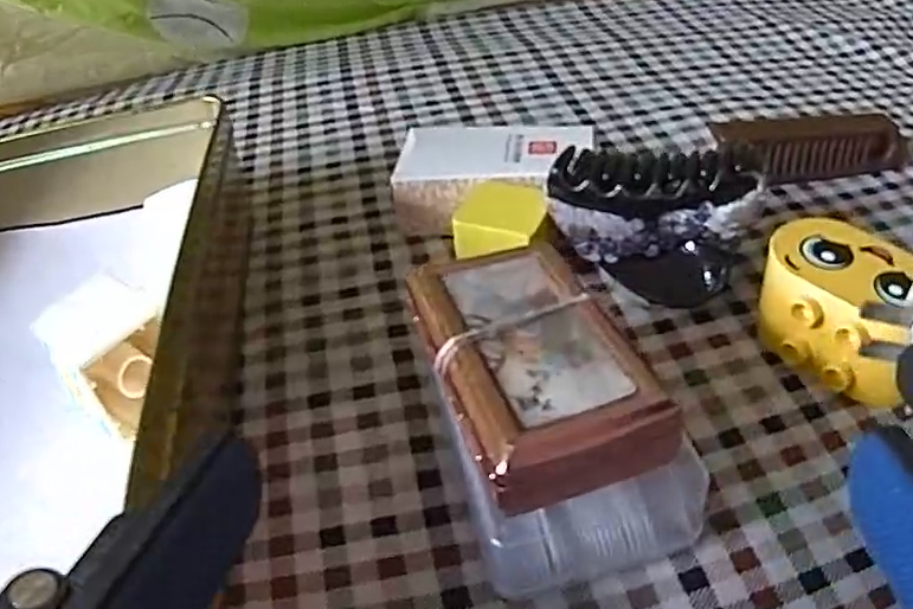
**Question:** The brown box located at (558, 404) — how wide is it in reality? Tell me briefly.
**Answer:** I'd say 4.3 centimetres.

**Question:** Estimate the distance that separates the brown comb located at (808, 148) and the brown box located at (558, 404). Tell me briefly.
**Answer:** About 19.6 centimetres apart.

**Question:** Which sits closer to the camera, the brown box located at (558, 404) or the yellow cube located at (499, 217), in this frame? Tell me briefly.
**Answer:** I'd say the brown box.

